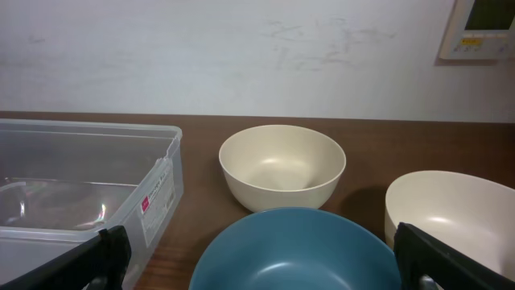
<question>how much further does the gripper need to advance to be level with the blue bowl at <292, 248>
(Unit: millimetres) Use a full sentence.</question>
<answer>The gripper's remaining advance to be level with the blue bowl at <292, 248> is 124 millimetres.</answer>
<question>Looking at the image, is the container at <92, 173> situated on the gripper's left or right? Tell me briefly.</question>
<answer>The container at <92, 173> is positioned to the gripper's left.</answer>
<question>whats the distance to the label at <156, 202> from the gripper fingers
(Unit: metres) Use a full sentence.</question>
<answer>Measured at the fingertips, my distance to the label at <156, 202> is 0.222 metres.</answer>
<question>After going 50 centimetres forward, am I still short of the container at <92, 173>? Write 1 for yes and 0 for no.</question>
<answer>0</answer>
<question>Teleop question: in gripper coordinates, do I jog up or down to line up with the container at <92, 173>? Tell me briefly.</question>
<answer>Move down.</answer>
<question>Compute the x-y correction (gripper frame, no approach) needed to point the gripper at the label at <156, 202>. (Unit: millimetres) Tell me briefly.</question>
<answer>You'd move 110 millimetres to the left and 106 millimetres down.</answer>
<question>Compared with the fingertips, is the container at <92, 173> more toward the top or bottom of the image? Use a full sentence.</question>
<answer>The container at <92, 173> is closer to the top edge than the fingertips.</answer>
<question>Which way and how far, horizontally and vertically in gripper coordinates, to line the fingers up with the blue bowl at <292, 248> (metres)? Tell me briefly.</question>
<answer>Go 0.037 metres to the right and 0.134 metres down.</answer>
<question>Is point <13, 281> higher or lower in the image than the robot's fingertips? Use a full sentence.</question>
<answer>In the image, point <13, 281> appears lower than the robot's fingertips.</answer>
